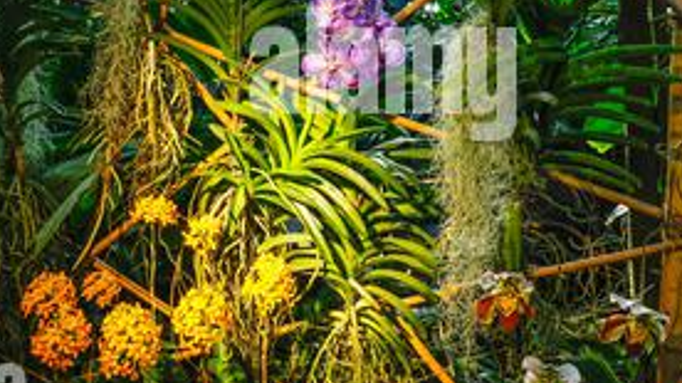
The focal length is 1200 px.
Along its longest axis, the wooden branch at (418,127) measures 1.17 meters.
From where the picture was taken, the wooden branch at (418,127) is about 2.72 meters away.
